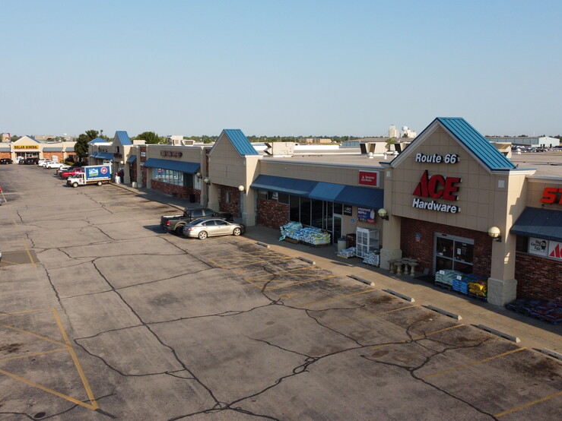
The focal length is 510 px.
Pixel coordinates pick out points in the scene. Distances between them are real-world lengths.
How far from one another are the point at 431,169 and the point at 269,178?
1560cm

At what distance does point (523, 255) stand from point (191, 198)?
114ft

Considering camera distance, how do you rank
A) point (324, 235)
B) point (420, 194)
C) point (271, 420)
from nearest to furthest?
1. point (271, 420)
2. point (420, 194)
3. point (324, 235)

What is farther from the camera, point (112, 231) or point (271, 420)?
point (112, 231)

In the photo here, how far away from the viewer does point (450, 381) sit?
14.2 metres

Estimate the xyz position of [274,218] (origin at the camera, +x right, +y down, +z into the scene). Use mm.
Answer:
(-510, 574, 36626)

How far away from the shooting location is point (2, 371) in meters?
14.3

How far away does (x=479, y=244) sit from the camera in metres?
22.1

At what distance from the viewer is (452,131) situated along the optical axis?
22003 millimetres

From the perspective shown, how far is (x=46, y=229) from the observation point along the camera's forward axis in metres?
36.5

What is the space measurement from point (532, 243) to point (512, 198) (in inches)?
73.7

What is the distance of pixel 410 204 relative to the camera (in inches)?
962

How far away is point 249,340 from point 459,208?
35.3 ft

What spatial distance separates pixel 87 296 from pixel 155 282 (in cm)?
320

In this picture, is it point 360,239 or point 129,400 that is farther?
point 360,239

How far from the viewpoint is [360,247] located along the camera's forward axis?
90.9 ft

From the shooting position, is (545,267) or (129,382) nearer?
(129,382)

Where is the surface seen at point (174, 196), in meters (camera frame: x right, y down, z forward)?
(-11.55, -1.53, 54.55)

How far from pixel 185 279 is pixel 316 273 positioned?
20.9 feet

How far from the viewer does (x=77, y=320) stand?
60.7ft

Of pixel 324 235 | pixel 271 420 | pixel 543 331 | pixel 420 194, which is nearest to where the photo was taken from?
pixel 271 420

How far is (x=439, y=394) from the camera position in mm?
13439

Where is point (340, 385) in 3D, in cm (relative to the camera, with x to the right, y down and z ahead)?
(159, 472, 1380)
